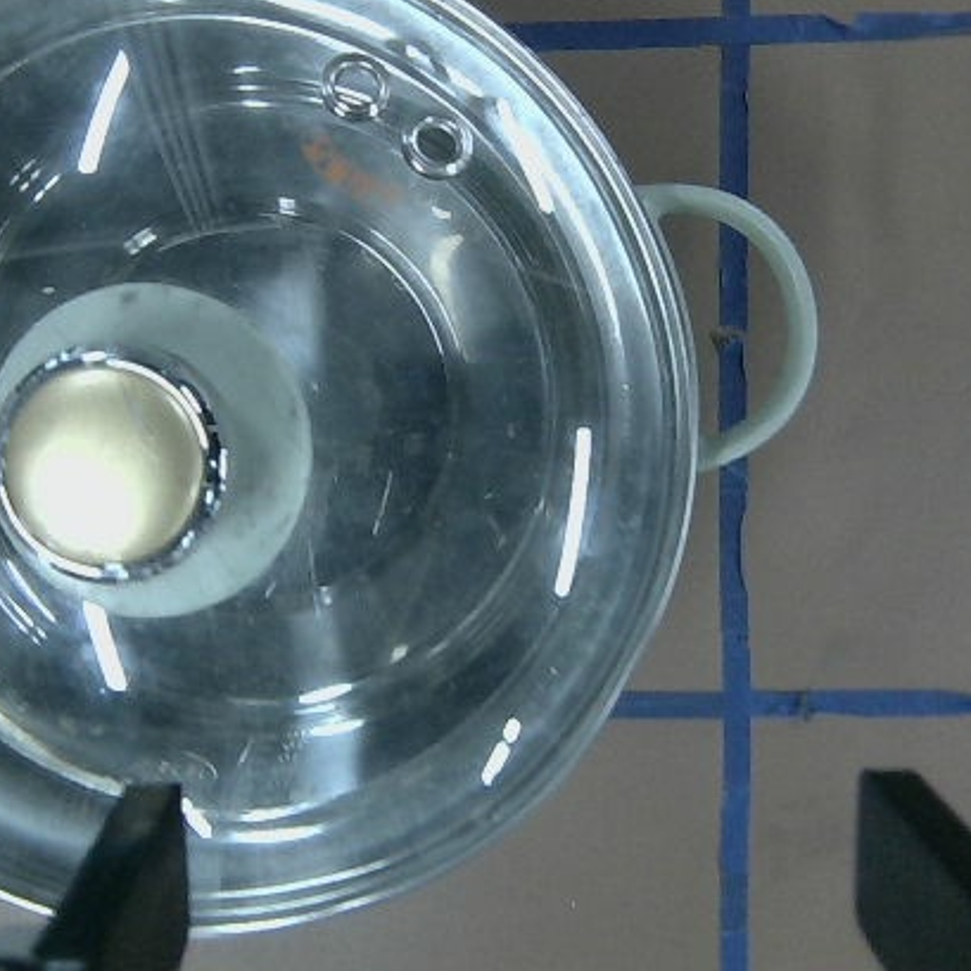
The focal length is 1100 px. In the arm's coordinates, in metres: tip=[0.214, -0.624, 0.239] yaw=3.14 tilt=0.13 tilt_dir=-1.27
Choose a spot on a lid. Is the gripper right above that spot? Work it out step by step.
Lid: at (193, 347)
Going straight down, the gripper lands at: (497, 604)
Gap right in the image ~ -0.061 m
Gap up in the image ~ 0.071 m
Image right, in the arm's axes = (cos(yaw), sin(yaw)) = (cos(3.14), sin(3.14)) = (-1.000, 0.002)
Image up, in the arm's axes = (-sin(yaw), cos(yaw)) = (-0.002, -1.000)
Move = gap right * image right + gap up * image up = -0.061 * (-1.000, 0.002) + 0.071 * (-0.002, -1.000) = (0.061, -0.071) m
Target = tip + move = (0.214, -0.624) + (0.061, -0.071) = (0.275, -0.695) m
Length of the move = sqrt(0.061**2 + (-0.071)**2) = 0.094 m
Lined up (within 0.02 m)? 0.094 >= 0.02, so no
